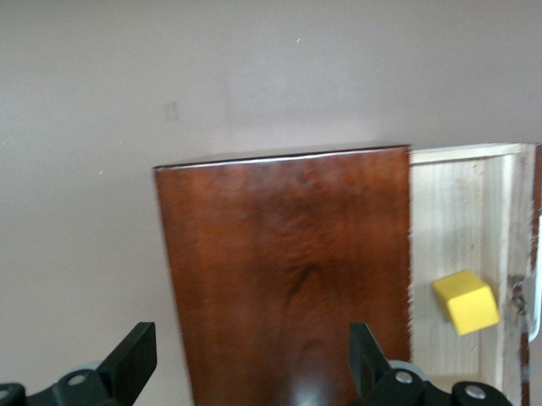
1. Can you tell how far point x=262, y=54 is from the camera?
496 millimeters.
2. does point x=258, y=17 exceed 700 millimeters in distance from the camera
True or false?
False.
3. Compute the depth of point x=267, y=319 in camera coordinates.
357 millimeters.
